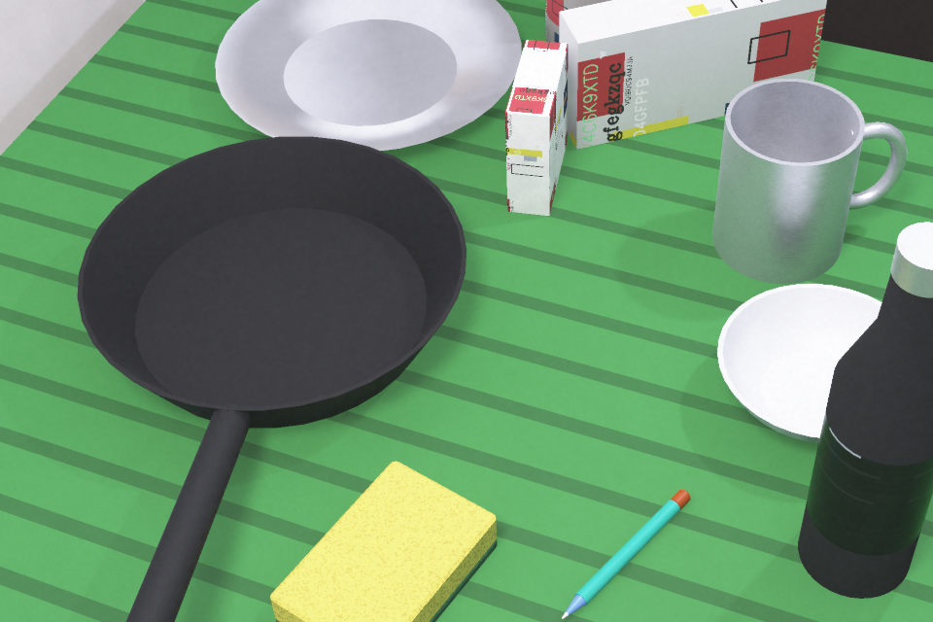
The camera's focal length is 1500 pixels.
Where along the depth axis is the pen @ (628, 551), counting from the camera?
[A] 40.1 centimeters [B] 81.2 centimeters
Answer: B
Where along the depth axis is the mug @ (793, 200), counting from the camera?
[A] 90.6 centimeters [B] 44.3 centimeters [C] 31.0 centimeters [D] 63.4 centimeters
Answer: A
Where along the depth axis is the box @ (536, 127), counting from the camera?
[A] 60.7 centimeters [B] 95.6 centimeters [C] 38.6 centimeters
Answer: B
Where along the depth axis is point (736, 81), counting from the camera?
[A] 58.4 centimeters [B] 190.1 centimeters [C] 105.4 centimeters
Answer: C
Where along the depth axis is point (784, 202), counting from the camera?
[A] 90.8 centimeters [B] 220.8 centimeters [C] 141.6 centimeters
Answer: A
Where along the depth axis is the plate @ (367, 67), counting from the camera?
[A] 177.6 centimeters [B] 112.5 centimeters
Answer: B
